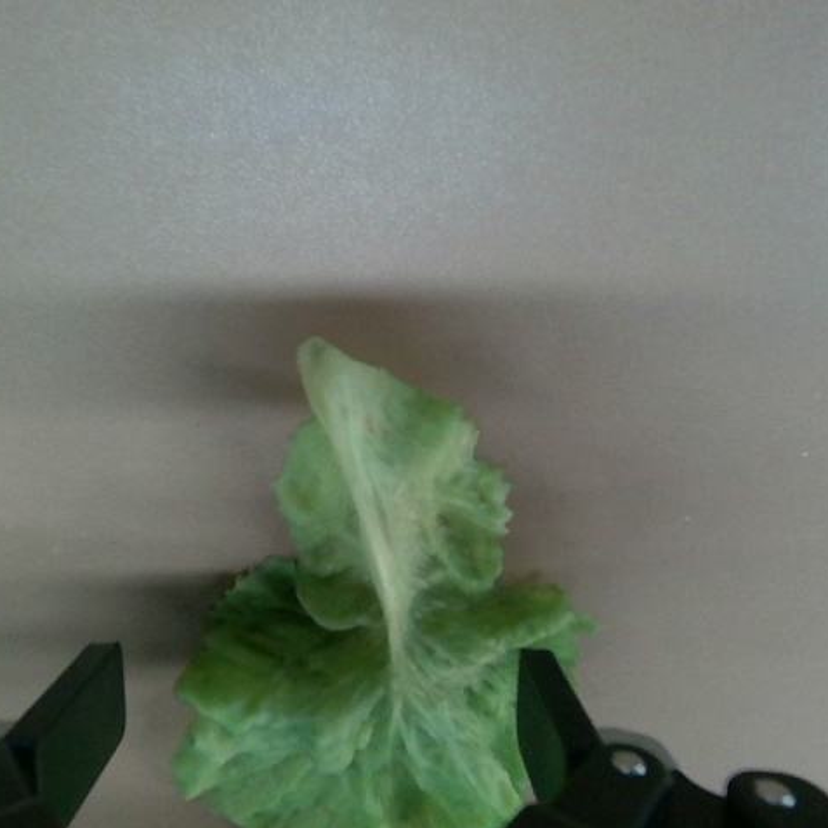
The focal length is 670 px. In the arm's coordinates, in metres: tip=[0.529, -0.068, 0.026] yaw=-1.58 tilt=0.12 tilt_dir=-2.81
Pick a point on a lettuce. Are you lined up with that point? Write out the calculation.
Lettuce: pixel (349, 686)
Spot straight below the gripper: (327, 629)
Error right in the image ≈ 0.006 m
Error up in the image ≈ -0.018 m
Image right, in the arm's axes = (cos(yaw), sin(yaw)) = (cos(-1.58), sin(-1.58)) = (-0.009, -1.000)
Image up, in the arm's axes = (-sin(yaw), cos(yaw)) = (1.000, -0.009)
Move = error right * image right + error up * image up = 0.006 * (-0.009, -1.000) + (-0.018) * (1.000, -0.009) = (-0.018, -0.006) m
Target = tip + move = (0.529, -0.068) + (-0.018, -0.006) = (0.511, -0.074) m
Distance to move = sqrt((-0.018)^2 + (-0.006)^2) = 0.019 m
Lined up (within 0.02 m)? 0.019 < 0.02, so yes
